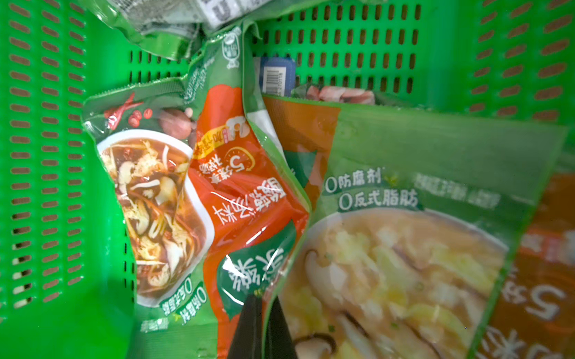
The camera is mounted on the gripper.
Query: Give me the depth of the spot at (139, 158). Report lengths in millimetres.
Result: 120 millimetres
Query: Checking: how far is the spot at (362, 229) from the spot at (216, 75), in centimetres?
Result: 9.0 centimetres
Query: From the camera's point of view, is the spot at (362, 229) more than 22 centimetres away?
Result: no
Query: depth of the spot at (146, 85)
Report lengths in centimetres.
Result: 12.0 centimetres
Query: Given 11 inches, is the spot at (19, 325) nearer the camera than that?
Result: yes
